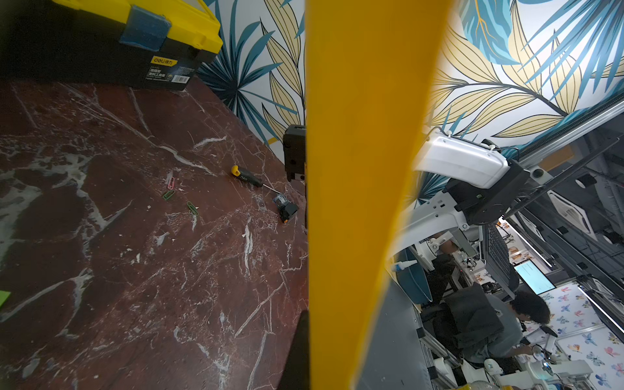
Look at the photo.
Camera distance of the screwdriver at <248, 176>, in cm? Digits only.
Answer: 52.9
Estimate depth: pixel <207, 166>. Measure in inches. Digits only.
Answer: 18.6
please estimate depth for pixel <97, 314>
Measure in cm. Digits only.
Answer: 23.2
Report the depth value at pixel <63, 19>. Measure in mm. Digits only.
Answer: 265
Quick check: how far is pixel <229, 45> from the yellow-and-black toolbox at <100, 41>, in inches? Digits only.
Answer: 14.8
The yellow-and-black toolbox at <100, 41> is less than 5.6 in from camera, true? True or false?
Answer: false
